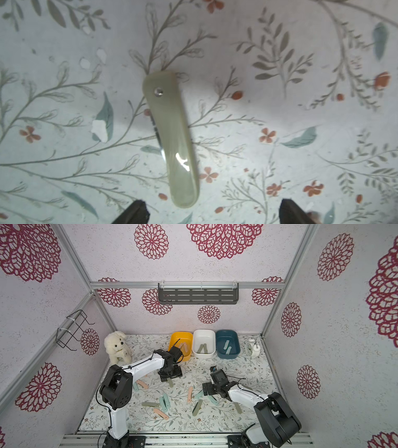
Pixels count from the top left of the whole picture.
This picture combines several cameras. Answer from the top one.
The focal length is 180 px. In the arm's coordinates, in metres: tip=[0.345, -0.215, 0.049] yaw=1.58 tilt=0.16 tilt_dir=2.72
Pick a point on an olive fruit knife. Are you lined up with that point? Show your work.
Olive fruit knife: at (171, 139)
Going straight down, the gripper lands at: (213, 161)
Gap right in the picture ≈ -0.030 m
Gap up in the picture ≈ 0.018 m
Picture right, in the arm's axes = (cos(yaw), sin(yaw)) = (cos(1.58), sin(1.58)) = (-0.009, 1.000)
Picture up, in the arm's axes = (-sin(yaw), cos(yaw)) = (-1.000, -0.009)
Move = gap right × picture right + gap up × picture up = -0.030 × (-0.009, 1.000) + 0.018 × (-1.000, -0.009) = (-0.018, -0.030) m
Goal = tip + move = (0.345, -0.215) + (-0.018, -0.030) = (0.327, -0.245) m
Distance to move = √((-0.018)² + (-0.030)²) = 0.035 m
Lined up (within 0.02 m)? 0.035 ≥ 0.02, so no
